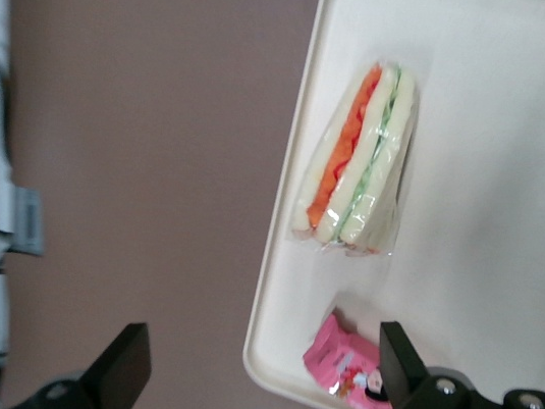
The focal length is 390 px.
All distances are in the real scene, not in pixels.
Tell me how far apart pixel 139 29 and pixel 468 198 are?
1.012 ft

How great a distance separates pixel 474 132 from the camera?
0.922ft

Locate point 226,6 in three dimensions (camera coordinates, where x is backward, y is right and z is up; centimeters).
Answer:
(-31.5, -3.7, 16.1)

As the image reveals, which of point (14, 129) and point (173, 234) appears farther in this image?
point (14, 129)

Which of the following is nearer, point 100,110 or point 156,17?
point 156,17

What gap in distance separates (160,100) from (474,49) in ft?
0.85

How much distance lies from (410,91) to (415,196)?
84 millimetres

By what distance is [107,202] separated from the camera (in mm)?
393

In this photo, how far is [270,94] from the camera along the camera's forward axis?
1.051ft

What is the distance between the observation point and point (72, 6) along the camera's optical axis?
13.98 inches

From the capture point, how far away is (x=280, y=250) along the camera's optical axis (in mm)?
350

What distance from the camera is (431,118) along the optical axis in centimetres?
28.8

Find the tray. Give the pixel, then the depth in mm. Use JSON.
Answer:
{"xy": [492, 99], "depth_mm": 273}

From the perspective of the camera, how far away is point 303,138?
32.0 cm

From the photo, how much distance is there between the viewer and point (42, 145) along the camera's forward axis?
1.313ft

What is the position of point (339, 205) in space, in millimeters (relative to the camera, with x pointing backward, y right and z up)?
(-254, 44, -1)

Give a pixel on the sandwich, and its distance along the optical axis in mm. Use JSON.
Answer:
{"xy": [359, 165], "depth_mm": 253}

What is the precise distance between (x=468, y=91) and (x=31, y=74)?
394 mm
